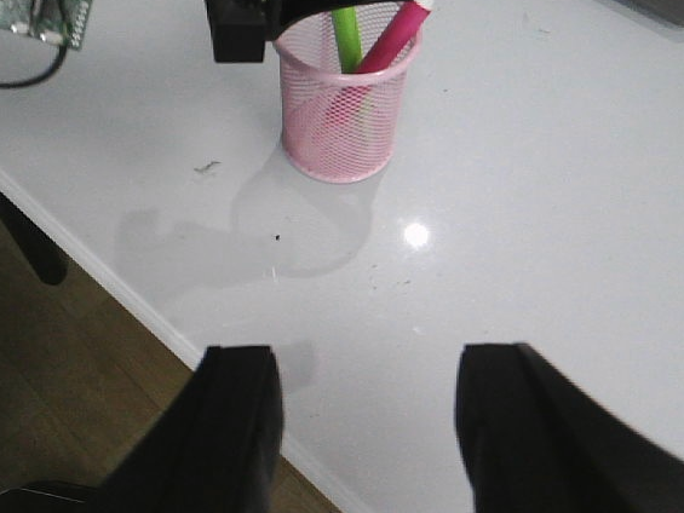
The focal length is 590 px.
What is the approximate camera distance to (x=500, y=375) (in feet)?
0.333

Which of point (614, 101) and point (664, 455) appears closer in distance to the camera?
point (664, 455)

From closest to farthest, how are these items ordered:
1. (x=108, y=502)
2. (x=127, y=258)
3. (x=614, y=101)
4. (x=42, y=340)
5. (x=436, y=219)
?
(x=108, y=502)
(x=127, y=258)
(x=436, y=219)
(x=614, y=101)
(x=42, y=340)

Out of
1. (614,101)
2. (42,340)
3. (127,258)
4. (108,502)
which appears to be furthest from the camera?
(42,340)

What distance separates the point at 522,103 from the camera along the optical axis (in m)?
0.460

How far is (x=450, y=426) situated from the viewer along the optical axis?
33.4cm

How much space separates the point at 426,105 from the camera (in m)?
0.453

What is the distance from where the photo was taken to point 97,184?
1.311ft

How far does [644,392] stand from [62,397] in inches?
40.04

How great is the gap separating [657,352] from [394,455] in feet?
0.573

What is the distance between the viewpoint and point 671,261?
39.6 centimetres

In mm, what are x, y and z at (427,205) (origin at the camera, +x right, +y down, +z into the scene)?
(59, -35, 407)

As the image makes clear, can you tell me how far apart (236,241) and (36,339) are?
3.030 feet

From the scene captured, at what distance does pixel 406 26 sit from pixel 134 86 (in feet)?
0.720

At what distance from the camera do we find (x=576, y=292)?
0.380 meters

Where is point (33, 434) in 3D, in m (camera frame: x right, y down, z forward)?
(-0.530, 0.305, 1.060)

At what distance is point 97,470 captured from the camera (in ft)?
3.408

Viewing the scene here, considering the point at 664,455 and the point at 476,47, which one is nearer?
the point at 664,455

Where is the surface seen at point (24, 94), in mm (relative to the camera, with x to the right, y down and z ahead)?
(-229, -117, 434)

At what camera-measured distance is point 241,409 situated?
9.3 cm

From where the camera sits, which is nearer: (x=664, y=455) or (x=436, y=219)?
(x=664, y=455)

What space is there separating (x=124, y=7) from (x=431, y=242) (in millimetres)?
320

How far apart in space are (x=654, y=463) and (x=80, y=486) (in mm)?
1115
